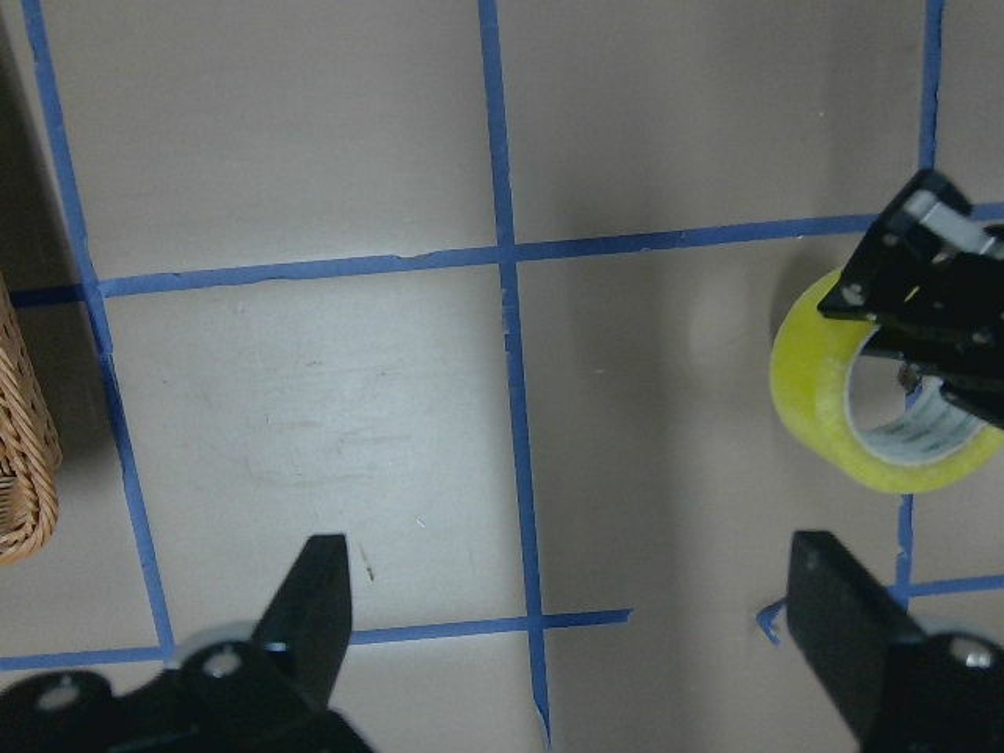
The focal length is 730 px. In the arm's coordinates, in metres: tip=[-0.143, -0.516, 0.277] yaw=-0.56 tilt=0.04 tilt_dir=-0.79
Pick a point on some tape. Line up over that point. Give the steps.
Tape: pixel (935, 446)
Going straight down, the gripper lands at: (528, 341)
Error right in the picture ≈ 0.194 m
Error up in the picture ≈ -0.041 m
Picture right, in the arm's axes = (cos(yaw), sin(yaw)) = (cos(-0.56), sin(-0.56)) = (0.847, -0.531)
Picture up, in the arm's axes = (-sin(yaw), cos(yaw)) = (0.531, 0.847)
Move = error right * picture right + error up * picture up = 0.194 * (0.847, -0.531) + (-0.041) * (0.531, 0.847) = (0.143, -0.138) m
New position = tip + move = (-0.143, -0.516) + (0.143, -0.138) = (0.000, -0.654) m
Distance to move = sqrt(0.143^2 + (-0.138)^2) = 0.199 m
Already lined up (within 0.02 m)? 0.199 >= 0.02, so no
